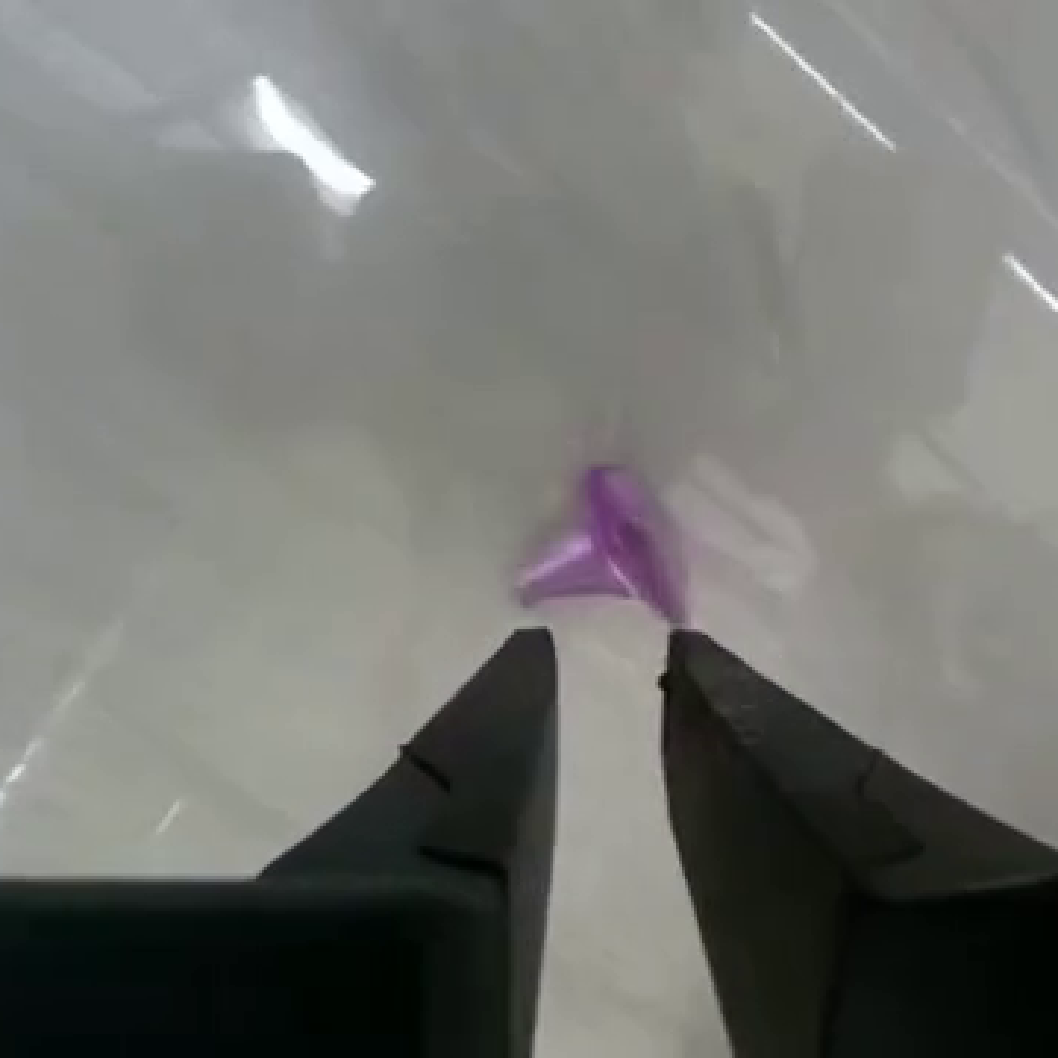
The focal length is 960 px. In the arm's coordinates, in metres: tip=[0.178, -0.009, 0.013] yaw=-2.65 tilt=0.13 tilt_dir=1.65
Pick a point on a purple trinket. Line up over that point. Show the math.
Purple trinket: pixel (601, 551)
Going straight down, the gripper lands at: (628, 585)
Error right in the picture ≈ -0.004 m
Error up in the picture ≈ 0.005 m
Picture right, in the arm's axes = (cos(yaw), sin(yaw)) = (cos(-2.65), sin(-2.65)) = (-0.882, -0.472)
Picture up, in the arm's axes = (-sin(yaw), cos(yaw)) = (0.472, -0.882)
Move = error right × picture right + error up × picture up = -0.004 × (-0.882, -0.472) + 0.005 × (0.472, -0.882) = (0.006, -0.003) m
New position = tip + move = (0.178, -0.009) + (0.006, -0.003) = (0.184, -0.012) m
Length of the move = √(0.006² + (-0.003)²) = 0.007 m
Lined up already (within 0.02 m)? 0.007 < 0.02, so yes
